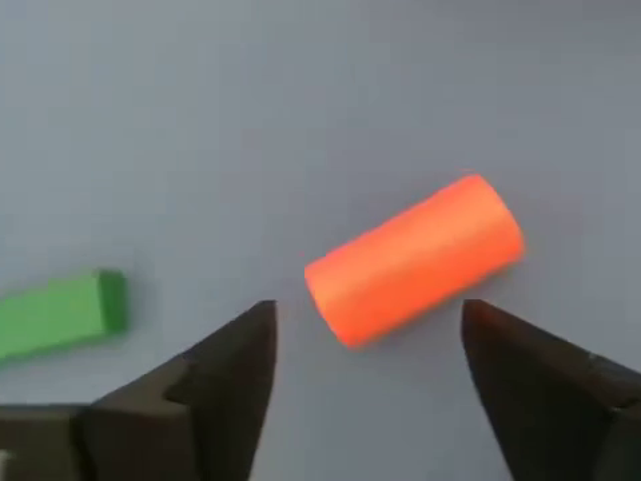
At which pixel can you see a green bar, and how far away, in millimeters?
[30,318], 175 millimeters

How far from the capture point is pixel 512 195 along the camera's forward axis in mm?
148

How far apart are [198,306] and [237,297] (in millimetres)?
17

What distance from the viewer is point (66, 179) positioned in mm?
201

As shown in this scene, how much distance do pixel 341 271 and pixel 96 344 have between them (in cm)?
11.7

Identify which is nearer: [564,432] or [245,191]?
[564,432]

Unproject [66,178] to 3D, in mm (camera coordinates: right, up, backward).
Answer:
(-118, 29, -201)

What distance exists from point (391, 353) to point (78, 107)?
7.20 inches

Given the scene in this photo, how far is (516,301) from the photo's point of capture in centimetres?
14.2

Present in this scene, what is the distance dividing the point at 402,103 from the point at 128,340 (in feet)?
0.475

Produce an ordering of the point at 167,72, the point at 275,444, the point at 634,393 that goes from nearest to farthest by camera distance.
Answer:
the point at 634,393, the point at 275,444, the point at 167,72

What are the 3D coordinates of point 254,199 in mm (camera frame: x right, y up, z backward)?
(-26, 16, -174)

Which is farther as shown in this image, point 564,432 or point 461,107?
point 461,107

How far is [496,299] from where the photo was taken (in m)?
0.143

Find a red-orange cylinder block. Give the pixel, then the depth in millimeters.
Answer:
[414, 261], 127 millimeters

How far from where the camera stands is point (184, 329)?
172mm

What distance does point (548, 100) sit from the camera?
15.0 centimetres

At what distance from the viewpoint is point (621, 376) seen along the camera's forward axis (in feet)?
0.213

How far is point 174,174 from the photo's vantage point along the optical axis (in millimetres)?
186
